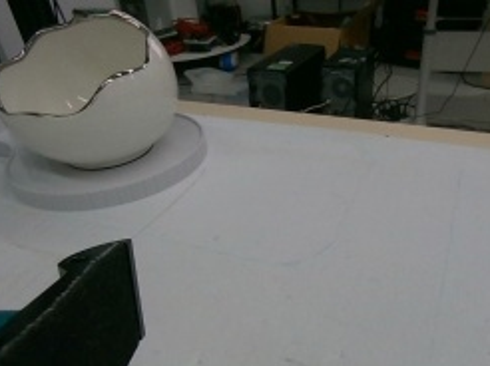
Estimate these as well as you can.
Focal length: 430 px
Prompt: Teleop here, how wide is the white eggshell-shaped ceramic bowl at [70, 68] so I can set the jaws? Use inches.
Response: 5.0 in

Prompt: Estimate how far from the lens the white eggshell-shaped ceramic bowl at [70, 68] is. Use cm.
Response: 37.1 cm

